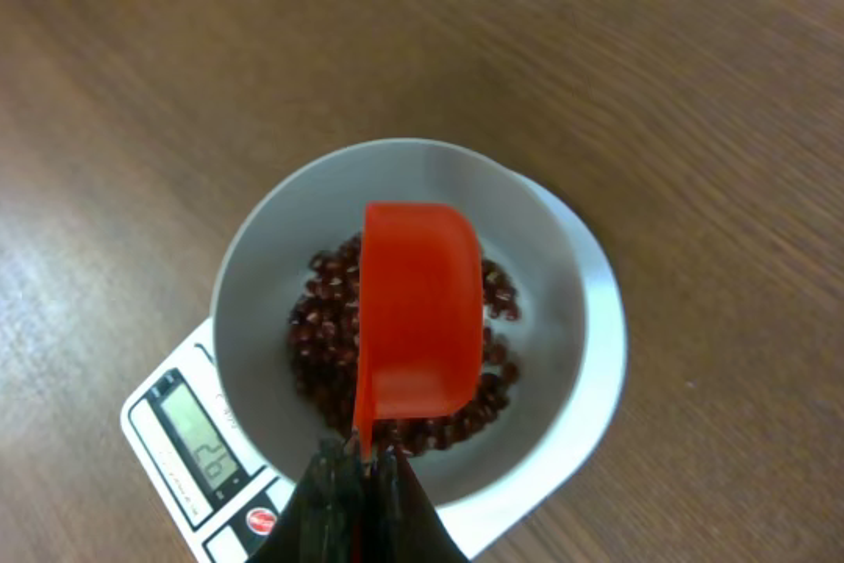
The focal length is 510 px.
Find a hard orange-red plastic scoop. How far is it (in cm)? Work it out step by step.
Position in the image: (422, 282)
Edge pixels: (361, 327), (481, 333)
Apparent size = sqrt((481 - 361)^2 + (333 - 327)^2) = 120 px
Physical size: about 2.6 cm
Depth = focal length * physical size / apparent size = 510 * 2.6 / 120 = 11.1 cm
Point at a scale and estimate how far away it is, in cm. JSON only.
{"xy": [224, 493], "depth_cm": 22.8}
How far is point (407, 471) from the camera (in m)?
0.08
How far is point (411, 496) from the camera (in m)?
0.07
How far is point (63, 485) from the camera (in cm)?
26.7
